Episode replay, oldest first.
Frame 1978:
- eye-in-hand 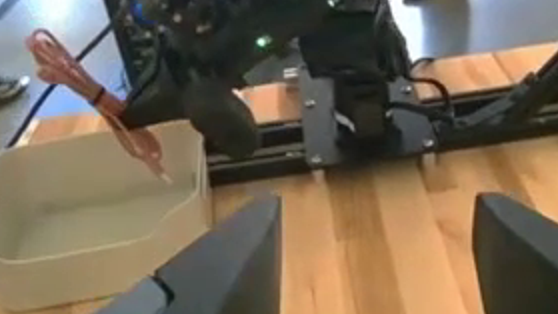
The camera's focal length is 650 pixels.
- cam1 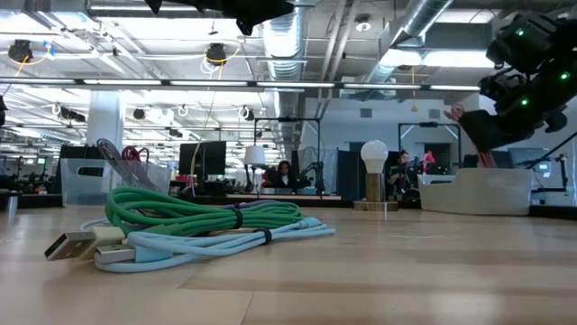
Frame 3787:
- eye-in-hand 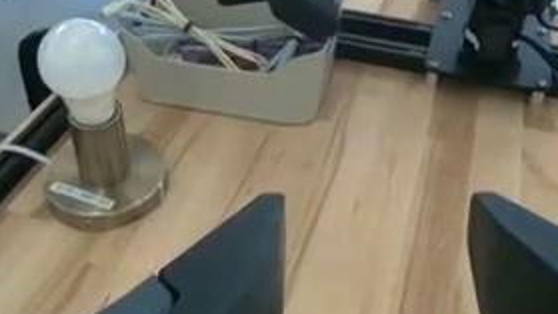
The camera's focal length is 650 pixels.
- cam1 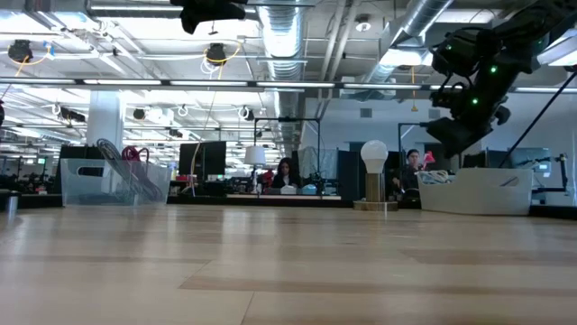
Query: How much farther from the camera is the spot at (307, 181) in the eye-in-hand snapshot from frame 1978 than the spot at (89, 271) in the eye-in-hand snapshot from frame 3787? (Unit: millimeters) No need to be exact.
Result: 146 mm.
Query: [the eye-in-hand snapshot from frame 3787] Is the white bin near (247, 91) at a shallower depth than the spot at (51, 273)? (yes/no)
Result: No.
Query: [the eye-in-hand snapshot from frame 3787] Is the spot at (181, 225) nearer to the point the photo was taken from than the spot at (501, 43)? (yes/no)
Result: Yes.
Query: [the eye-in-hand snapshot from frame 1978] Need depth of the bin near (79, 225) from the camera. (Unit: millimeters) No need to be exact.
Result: Approximately 629 mm.
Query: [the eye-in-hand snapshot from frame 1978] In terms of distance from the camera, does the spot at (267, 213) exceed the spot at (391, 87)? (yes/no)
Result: No.
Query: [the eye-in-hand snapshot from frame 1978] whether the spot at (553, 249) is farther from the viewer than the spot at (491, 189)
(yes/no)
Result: No.
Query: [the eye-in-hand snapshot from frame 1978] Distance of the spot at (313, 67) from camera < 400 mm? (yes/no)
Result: No.
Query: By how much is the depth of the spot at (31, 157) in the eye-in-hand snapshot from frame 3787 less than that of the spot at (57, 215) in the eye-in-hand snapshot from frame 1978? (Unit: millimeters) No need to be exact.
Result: 96 mm.
